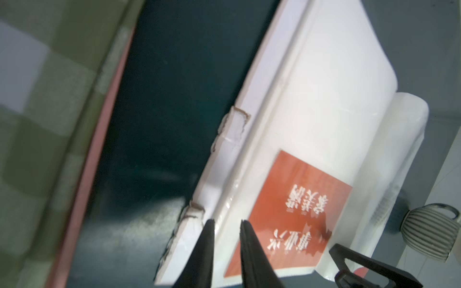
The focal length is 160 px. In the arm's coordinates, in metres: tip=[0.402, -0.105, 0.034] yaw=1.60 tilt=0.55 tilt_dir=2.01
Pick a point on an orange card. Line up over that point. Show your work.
Orange card: pixel (301, 199)
Where the gripper would land: (220, 218)
Gap right in the picture ≈ 0.078 m
Gap up in the picture ≈ -0.011 m (as if seen from straight overhead; perspective puts the point's pixel above the landing spot)
Picture right, in the arm's axes = (cos(yaw), sin(yaw)) = (cos(1.60), sin(1.60)) = (-0.029, 1.000)
Picture up, in the arm's axes = (-sin(yaw), cos(yaw)) = (-1.000, -0.029)
Move = gap right * picture right + gap up * picture up = 0.078 * (-0.029, 1.000) + (-0.011) * (-1.000, -0.029) = (0.009, 0.078) m
Target = tip + move = (0.402, -0.105) + (0.009, 0.078) = (0.411, -0.027) m
Length of the move = sqrt(0.009^2 + 0.078^2) = 0.079 m
Already lined up (within 0.02 m)? 0.079 >= 0.02, so no
